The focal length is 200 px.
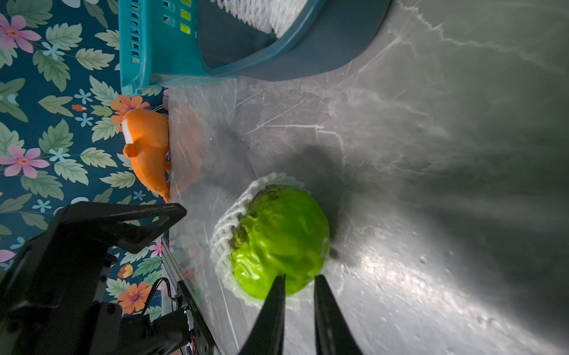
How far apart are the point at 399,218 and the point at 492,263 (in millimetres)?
44

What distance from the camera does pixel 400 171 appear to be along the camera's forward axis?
0.124 meters

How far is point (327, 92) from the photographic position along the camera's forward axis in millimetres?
162

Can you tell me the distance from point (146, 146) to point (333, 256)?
0.542 metres

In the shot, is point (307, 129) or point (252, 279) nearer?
point (252, 279)

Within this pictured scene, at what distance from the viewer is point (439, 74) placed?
0.356 ft

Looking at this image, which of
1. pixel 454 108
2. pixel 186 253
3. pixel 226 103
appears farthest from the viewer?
pixel 186 253

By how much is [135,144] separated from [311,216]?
1.779 ft

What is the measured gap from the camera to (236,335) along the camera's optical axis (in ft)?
0.962

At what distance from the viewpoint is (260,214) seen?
0.413ft

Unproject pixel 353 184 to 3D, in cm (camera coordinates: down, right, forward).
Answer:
(0.8, 4.5, 14.7)

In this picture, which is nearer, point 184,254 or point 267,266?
point 267,266

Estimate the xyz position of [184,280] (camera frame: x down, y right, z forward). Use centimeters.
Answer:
(24.7, -26.8, 48.6)

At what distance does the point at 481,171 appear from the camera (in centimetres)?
9.8

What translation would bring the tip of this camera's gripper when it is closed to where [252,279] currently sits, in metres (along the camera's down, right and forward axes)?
(0.007, -0.025, 0.021)

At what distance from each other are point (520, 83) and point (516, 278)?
0.082 metres

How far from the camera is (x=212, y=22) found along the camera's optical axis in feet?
0.597

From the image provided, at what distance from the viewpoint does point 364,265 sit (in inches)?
5.66

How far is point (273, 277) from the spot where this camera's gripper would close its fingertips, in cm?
2.1

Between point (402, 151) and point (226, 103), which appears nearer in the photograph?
point (402, 151)

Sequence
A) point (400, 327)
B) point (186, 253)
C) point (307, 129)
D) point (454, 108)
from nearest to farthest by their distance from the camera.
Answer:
1. point (454, 108)
2. point (400, 327)
3. point (307, 129)
4. point (186, 253)

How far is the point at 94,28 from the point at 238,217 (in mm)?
674

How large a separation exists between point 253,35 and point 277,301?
22.1 cm

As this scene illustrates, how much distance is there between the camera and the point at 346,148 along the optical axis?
151mm

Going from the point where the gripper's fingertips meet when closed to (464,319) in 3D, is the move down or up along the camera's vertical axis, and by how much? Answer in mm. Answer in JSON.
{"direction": "down", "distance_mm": 22}

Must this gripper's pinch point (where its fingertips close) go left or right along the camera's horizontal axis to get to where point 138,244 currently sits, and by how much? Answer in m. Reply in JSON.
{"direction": "left", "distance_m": 0.151}

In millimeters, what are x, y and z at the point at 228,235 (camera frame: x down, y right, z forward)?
(38, -43, 131)
